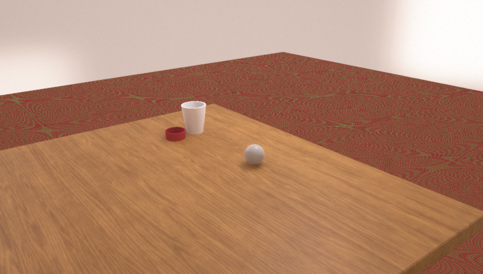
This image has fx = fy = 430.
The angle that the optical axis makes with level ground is 21 degrees.
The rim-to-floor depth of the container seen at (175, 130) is 16 millimeters.
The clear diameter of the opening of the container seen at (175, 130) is 46 millimeters.
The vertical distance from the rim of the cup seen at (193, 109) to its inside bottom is 69 millimeters.
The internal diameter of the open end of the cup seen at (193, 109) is 55 millimeters.
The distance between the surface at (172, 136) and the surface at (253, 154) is 242 millimeters.
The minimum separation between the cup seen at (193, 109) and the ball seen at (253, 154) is 198 millimeters.
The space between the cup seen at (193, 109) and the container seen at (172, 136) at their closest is 12 millimeters.
